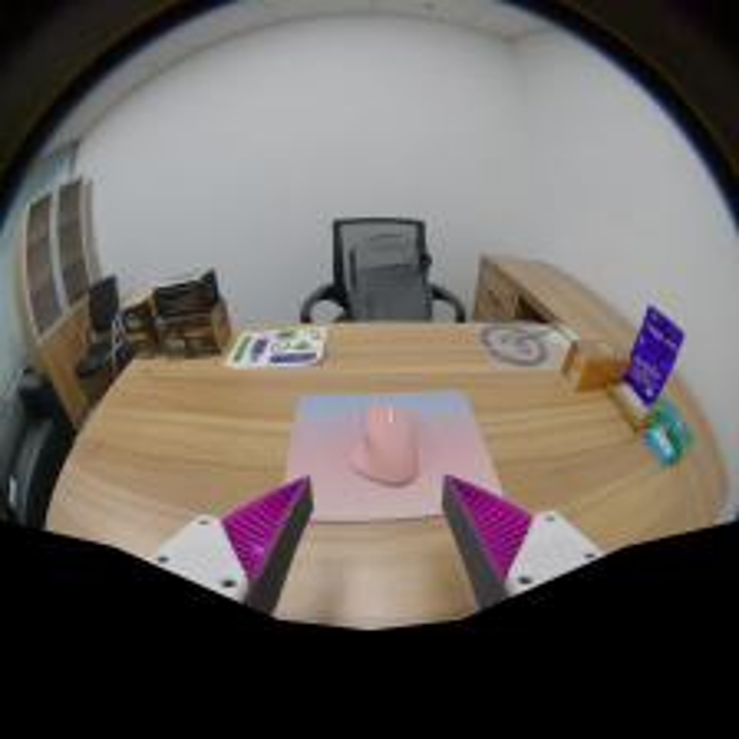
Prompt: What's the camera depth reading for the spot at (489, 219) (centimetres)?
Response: About 148.7 cm.

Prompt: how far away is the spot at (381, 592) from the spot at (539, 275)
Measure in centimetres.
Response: About 127.8 cm.

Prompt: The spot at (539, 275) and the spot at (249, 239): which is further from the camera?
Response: The spot at (249, 239).

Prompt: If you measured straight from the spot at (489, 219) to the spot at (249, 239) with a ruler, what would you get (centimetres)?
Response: About 147.4 cm.

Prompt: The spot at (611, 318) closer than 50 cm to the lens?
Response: No.

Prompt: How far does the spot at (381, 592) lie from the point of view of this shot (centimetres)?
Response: About 21.5 cm.

